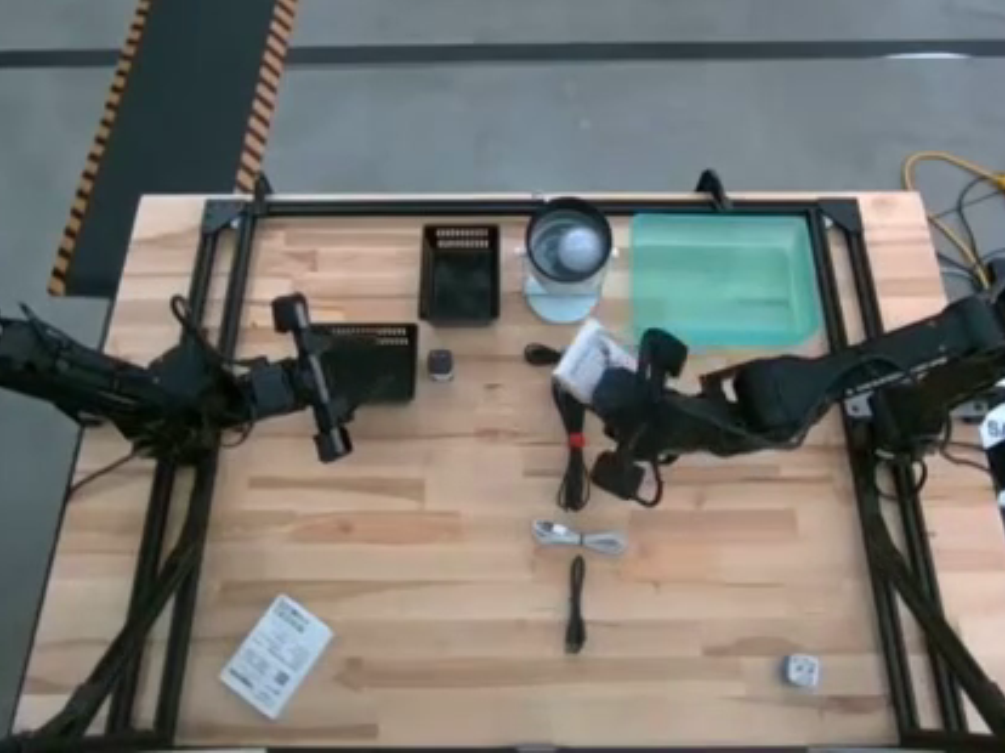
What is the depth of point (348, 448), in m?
0.873
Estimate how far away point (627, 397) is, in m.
0.792
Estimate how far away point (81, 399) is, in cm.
83.4
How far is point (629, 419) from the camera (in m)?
0.734
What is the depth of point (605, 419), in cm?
78.6
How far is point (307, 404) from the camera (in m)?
0.836
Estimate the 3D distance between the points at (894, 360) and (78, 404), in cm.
82.4
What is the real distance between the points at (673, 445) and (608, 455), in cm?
12.9
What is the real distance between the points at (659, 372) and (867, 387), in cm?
22.9
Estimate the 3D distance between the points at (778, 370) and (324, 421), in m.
0.466
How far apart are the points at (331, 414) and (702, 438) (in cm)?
38.2
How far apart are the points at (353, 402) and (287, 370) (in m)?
0.077
